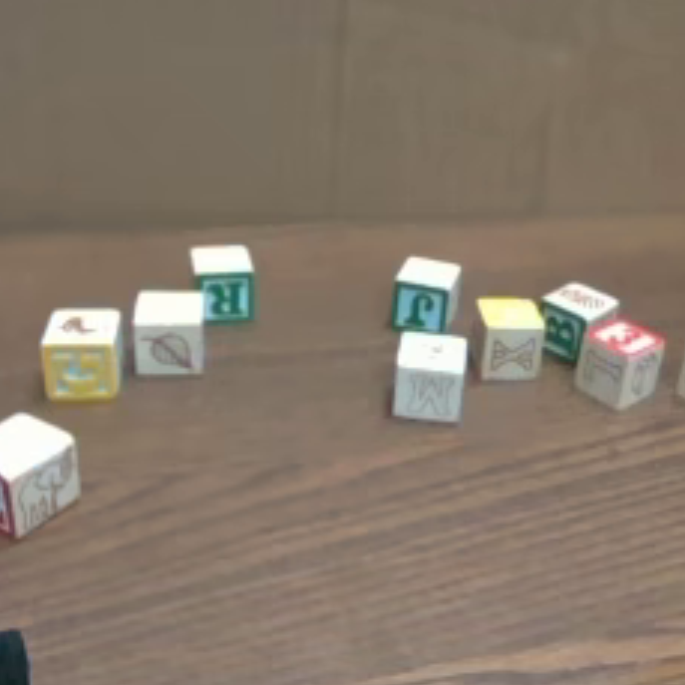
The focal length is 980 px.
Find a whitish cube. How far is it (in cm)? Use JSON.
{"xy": [435, 357], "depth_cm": 43.7}
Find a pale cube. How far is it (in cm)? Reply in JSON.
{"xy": [16, 465], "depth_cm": 34.0}
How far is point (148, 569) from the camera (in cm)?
34.3
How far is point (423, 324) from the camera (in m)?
0.512
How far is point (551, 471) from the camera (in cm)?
42.1
